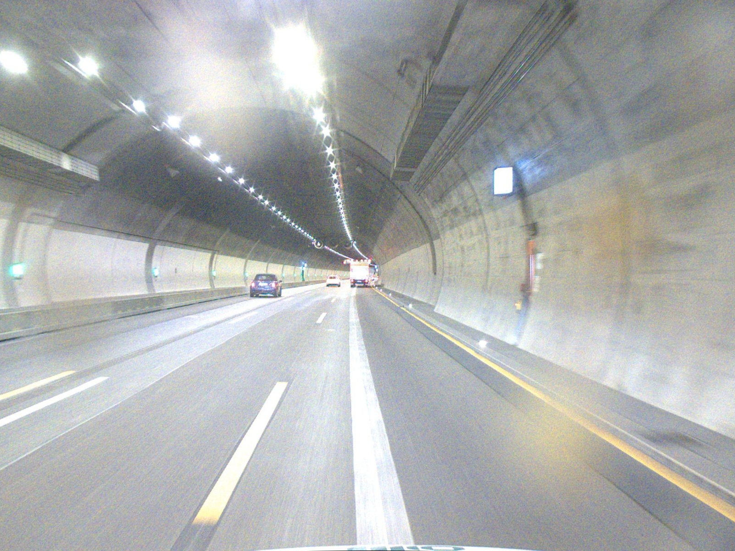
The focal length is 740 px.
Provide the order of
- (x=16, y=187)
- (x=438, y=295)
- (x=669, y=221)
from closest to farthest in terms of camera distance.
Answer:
(x=669, y=221), (x=16, y=187), (x=438, y=295)

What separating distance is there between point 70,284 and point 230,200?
2337 centimetres

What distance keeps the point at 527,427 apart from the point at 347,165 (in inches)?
1358

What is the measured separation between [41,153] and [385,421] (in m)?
20.0

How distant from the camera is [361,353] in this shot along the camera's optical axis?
47.6 feet

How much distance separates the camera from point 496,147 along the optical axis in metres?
16.0

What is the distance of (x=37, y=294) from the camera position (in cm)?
2827

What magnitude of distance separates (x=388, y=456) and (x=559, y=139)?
739 cm

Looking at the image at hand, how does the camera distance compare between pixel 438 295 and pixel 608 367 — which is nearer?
pixel 608 367

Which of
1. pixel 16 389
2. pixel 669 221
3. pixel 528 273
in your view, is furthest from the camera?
pixel 528 273

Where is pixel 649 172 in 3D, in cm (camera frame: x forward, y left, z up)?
(928, -354, 123)

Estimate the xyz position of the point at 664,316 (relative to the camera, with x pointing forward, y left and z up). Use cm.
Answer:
(889, -356, -46)

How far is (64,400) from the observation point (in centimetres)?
885

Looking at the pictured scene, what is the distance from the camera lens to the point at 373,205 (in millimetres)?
53438

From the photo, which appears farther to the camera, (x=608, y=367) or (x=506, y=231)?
(x=506, y=231)

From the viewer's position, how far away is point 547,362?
1243 cm

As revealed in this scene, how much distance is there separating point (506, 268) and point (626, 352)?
27.5 ft

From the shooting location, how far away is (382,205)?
48.3 metres

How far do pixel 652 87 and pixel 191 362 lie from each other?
27.6 feet

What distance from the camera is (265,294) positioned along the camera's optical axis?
4444cm

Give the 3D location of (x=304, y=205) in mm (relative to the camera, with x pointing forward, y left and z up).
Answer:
(74548, 6357, 6671)

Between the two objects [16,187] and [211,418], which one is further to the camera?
[16,187]

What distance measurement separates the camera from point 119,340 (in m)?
16.3
